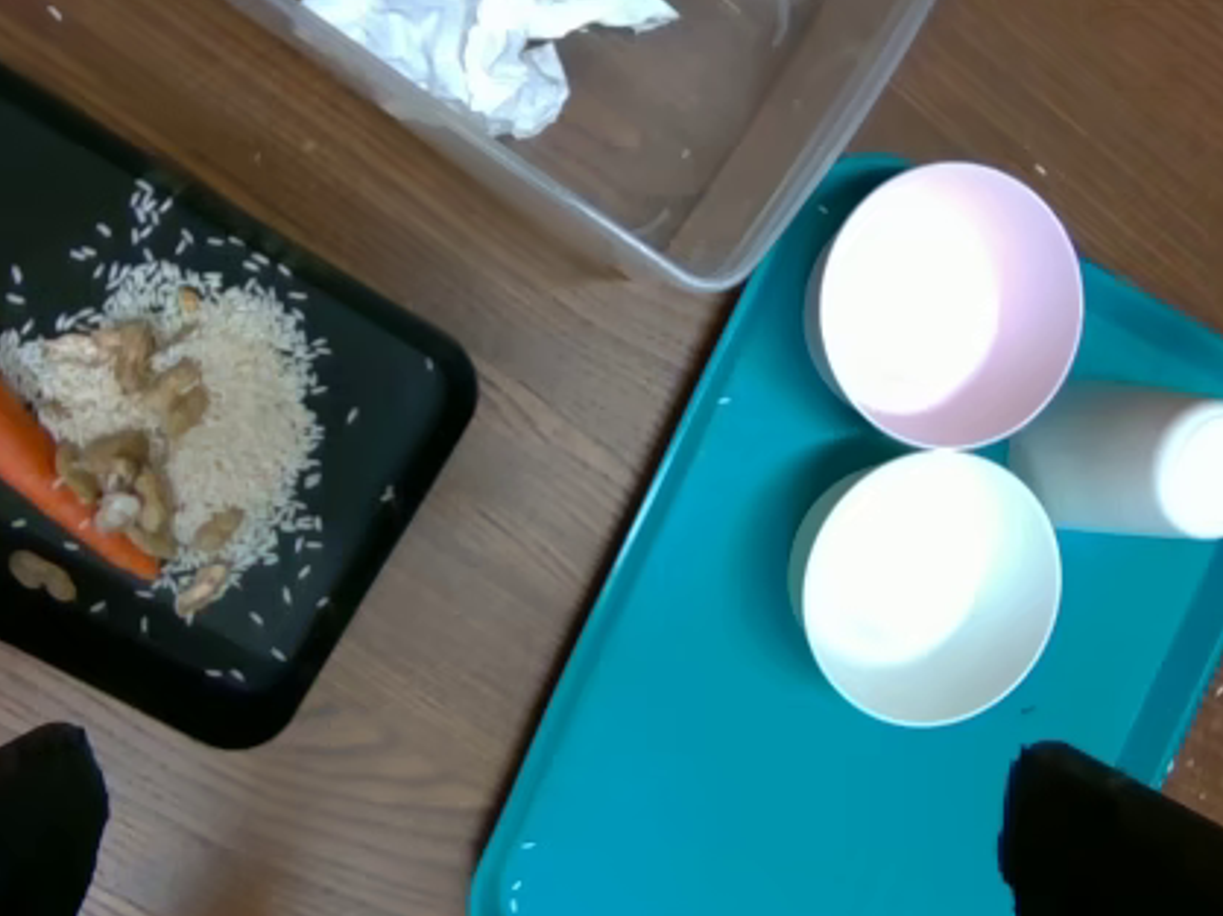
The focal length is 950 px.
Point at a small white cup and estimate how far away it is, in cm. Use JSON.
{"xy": [926, 551], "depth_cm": 44.1}
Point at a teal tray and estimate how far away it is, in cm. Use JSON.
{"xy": [738, 823], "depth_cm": 45.1}
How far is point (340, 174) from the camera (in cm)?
39.9
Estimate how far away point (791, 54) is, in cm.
42.6
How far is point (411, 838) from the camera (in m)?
0.428
